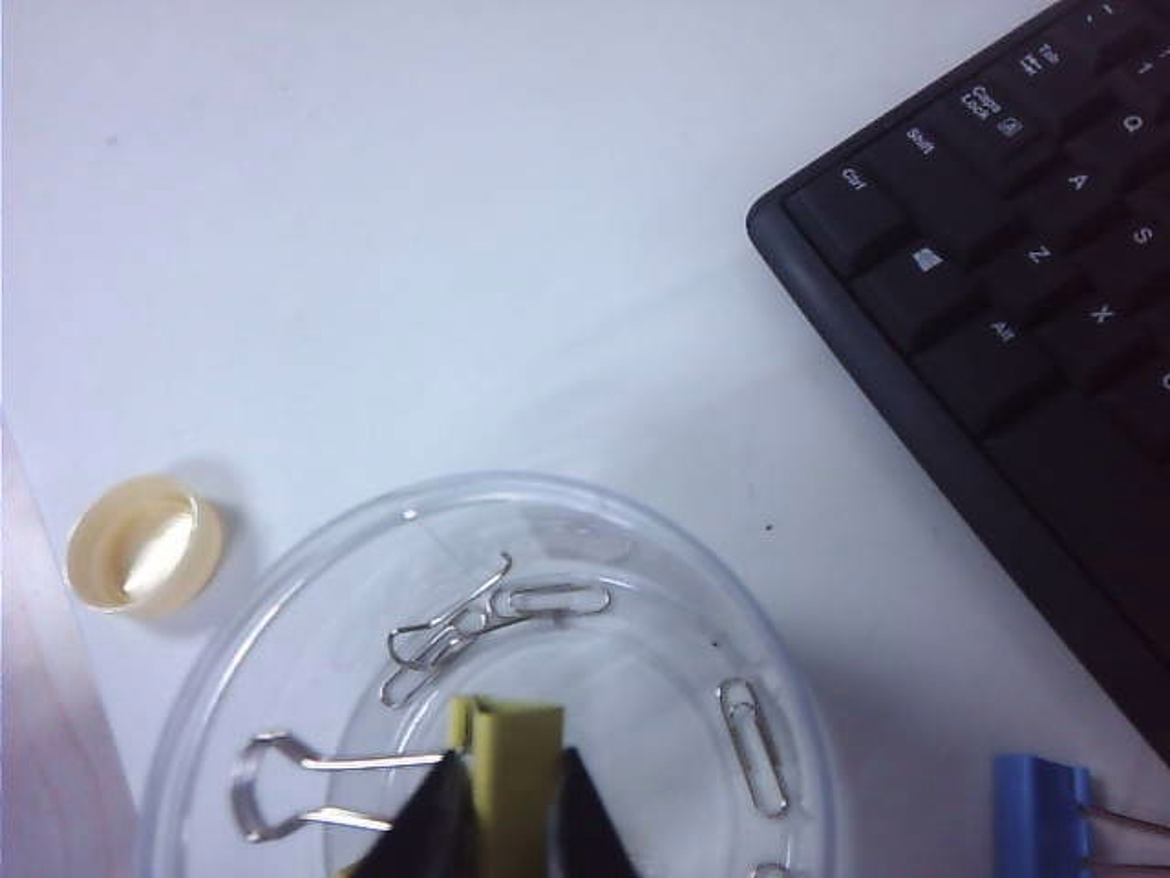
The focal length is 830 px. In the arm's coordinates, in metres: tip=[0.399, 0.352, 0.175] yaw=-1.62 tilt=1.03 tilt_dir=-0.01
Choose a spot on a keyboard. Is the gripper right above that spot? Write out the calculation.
Keyboard: pixel (973, 251)
Going straight down, the gripper lands at: (517, 760)
Gap right in the picture ≈ 0.089 m
Gap up in the picture ≈ 0.117 m
Picture right, in the arm's axes = (cos(yaw), sin(yaw)) = (cos(-1.62), sin(-1.62)) = (-0.049, -0.999)
Picture up, in the arm's axes = (-sin(yaw), cos(yaw)) = (0.999, -0.049)
Move = gap right * picture right + gap up * picture up = 0.089 * (-0.049, -0.999) + 0.117 * (0.999, -0.049) = (0.113, -0.095) m
Goal = tip + move = (0.399, 0.352) + (0.113, -0.095) = (0.512, 0.257) m
Distance to move = sqrt(0.113^2 + (-0.095)^2) = 0.148 m
Lined up (within 0.02 m)? 0.148 >= 0.02, so no
